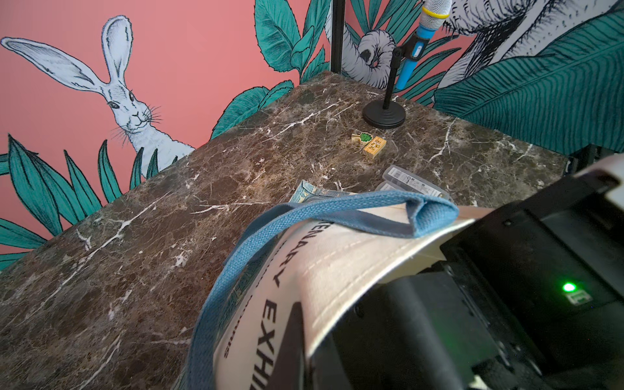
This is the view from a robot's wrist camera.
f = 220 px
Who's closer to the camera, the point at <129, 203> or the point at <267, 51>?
point at <129, 203>

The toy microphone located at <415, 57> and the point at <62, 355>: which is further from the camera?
toy microphone located at <415, 57>

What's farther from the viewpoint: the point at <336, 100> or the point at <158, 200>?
point at <336, 100>

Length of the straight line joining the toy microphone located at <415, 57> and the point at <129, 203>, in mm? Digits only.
723

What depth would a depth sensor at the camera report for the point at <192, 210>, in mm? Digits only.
468

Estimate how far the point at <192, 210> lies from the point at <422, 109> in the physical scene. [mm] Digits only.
659

